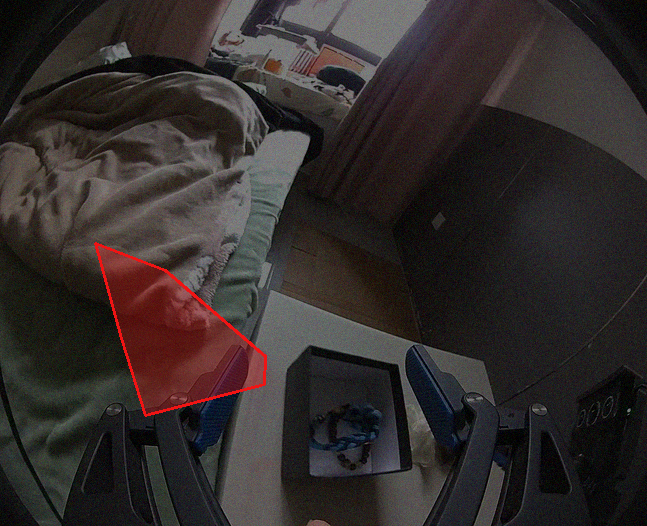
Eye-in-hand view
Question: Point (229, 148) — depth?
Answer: 0.400 meters

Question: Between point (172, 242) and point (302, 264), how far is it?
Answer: 0.859 meters

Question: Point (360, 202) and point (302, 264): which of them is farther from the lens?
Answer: Point (360, 202)

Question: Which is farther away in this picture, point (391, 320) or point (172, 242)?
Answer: Point (391, 320)

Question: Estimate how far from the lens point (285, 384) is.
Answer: 0.235 meters

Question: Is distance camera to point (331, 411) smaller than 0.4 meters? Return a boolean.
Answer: True

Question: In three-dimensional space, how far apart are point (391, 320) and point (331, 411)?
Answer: 0.904 meters

